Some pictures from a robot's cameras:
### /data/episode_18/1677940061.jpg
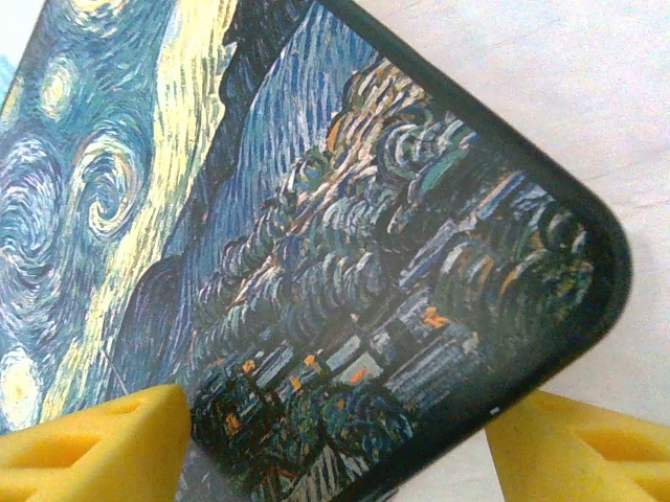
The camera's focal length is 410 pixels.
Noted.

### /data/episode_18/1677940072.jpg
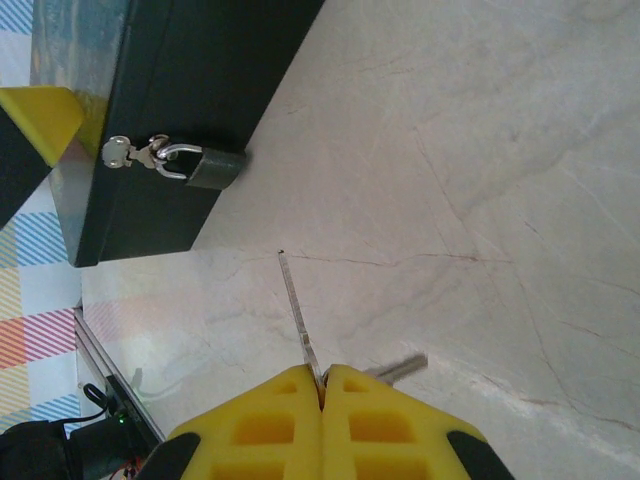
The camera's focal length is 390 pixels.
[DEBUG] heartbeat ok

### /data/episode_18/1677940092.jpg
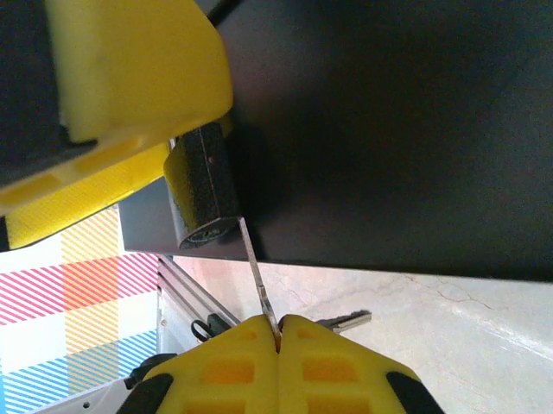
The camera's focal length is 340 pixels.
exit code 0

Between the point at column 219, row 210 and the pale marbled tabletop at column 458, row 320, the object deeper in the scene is the pale marbled tabletop at column 458, row 320.
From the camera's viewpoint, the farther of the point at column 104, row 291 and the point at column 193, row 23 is the point at column 104, row 291.
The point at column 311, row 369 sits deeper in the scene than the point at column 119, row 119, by 3 centimeters.
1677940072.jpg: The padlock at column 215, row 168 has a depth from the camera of 23 centimeters.
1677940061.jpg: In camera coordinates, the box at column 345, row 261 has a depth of 8 centimeters.
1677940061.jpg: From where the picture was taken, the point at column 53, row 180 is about 13 centimeters away.
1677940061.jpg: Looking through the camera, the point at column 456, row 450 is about 15 centimeters away.
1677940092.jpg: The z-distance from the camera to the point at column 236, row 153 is 10 centimeters.
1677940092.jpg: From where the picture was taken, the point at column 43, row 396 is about 58 centimeters away.
